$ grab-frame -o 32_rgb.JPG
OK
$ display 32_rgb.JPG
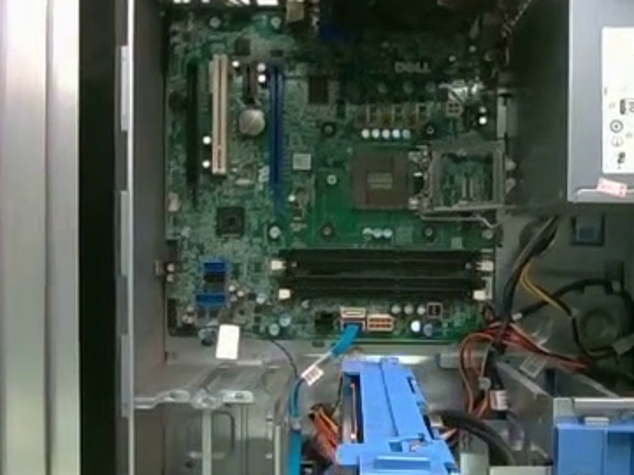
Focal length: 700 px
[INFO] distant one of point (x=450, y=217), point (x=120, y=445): point (x=450, y=217)
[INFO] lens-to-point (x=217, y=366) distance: 50.0 cm
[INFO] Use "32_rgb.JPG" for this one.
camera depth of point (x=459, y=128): 51.1 cm
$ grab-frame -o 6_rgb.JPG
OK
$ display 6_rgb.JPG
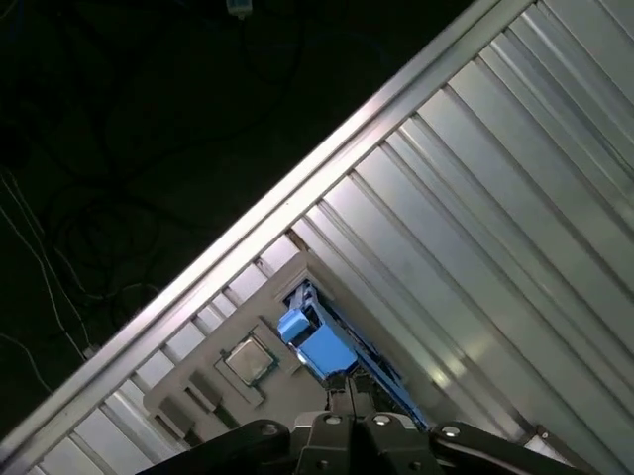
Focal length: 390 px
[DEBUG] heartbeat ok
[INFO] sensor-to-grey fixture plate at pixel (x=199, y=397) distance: 33.5 cm
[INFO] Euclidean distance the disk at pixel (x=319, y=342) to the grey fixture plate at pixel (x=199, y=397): 18.1 cm
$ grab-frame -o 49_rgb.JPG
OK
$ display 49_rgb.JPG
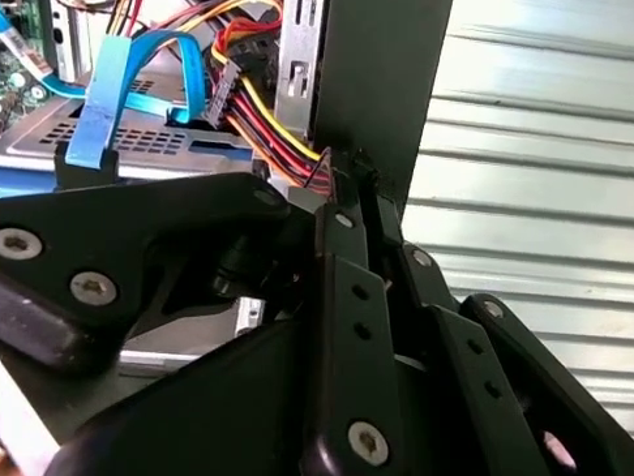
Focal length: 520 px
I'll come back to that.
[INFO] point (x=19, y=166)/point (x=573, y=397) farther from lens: point (x=19, y=166)
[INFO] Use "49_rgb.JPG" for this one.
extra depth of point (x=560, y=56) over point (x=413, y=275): 21.3 cm
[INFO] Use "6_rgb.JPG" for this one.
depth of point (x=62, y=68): 113.8 cm
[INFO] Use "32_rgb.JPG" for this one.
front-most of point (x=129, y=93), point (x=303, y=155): point (x=129, y=93)
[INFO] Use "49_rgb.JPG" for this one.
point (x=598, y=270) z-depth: 42.6 cm
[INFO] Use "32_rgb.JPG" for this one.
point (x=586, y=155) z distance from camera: 36.8 cm
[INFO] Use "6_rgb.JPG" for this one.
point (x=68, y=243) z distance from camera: 118.4 cm
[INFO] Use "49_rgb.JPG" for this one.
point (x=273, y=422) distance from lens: 7.0 cm
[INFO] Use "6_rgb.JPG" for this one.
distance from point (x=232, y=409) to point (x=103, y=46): 120.3 cm
